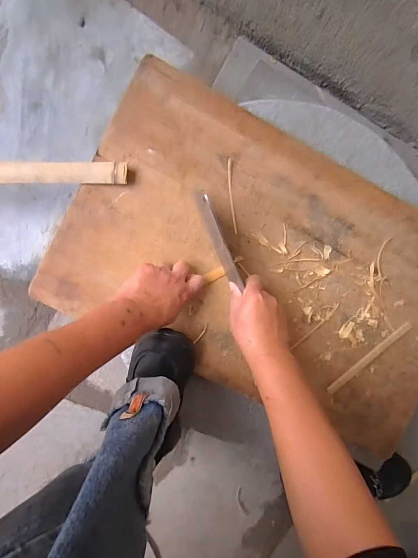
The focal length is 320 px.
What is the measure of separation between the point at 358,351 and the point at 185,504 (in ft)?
1.534

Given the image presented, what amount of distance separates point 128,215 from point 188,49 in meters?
0.382

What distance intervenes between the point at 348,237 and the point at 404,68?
28.9cm

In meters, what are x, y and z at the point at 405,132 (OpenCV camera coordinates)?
(0.396, -0.296, 0.651)

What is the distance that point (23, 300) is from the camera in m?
0.602

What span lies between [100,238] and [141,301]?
5.54 inches

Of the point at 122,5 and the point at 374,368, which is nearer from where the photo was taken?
the point at 374,368

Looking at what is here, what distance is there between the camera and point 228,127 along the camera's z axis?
19.90 inches

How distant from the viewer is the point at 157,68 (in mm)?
491

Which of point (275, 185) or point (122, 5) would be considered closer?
point (275, 185)

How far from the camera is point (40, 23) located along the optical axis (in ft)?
1.928

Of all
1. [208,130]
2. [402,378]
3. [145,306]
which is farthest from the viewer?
[402,378]

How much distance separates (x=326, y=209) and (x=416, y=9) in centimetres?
28.1

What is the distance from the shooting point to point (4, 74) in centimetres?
58.7

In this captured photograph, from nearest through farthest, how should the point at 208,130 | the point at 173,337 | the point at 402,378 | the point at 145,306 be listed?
the point at 145,306 → the point at 173,337 → the point at 208,130 → the point at 402,378

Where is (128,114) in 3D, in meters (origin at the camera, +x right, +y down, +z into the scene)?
(-0.122, -0.250, 0.489)

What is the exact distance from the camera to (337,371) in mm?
542

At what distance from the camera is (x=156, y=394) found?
1.174 ft

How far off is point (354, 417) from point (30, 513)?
49.9 cm

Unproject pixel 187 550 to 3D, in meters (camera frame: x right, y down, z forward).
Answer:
(-0.046, 0.564, 0.670)

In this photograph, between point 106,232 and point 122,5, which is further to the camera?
point 122,5

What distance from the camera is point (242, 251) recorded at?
1.711 feet

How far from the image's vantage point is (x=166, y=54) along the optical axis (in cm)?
62.3
